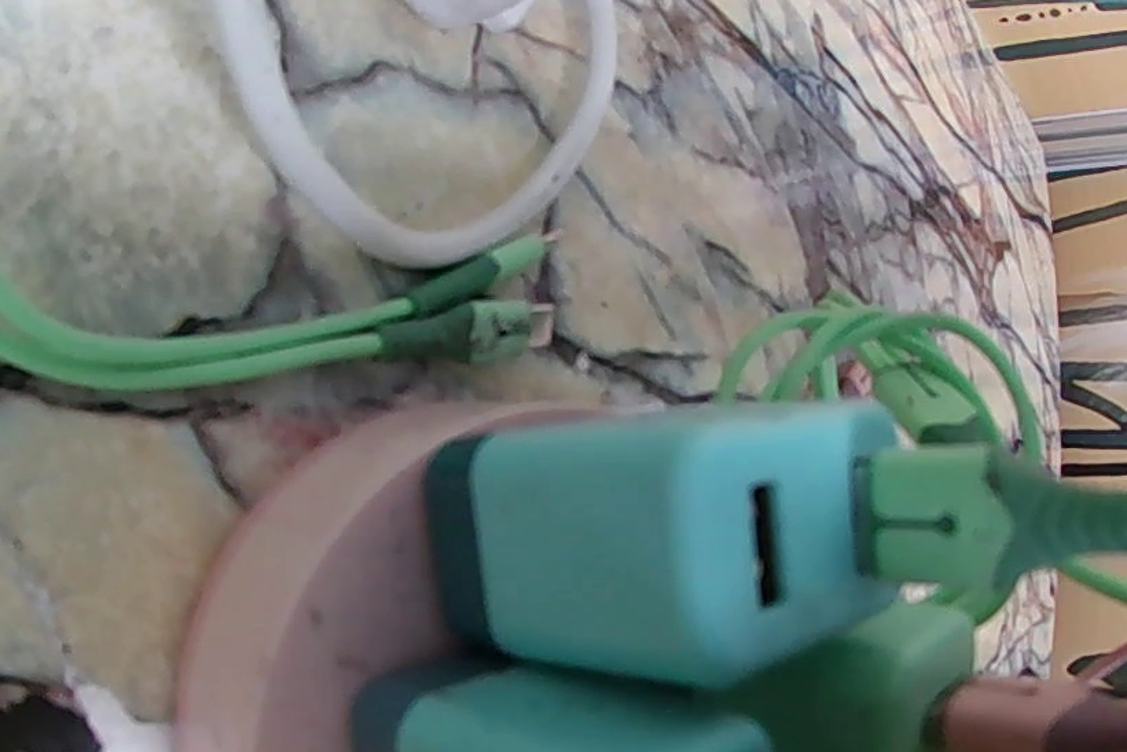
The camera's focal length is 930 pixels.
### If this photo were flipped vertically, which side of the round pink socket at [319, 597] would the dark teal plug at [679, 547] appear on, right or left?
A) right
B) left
A

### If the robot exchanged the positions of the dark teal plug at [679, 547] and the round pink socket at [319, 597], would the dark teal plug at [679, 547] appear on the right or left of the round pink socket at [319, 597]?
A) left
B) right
A

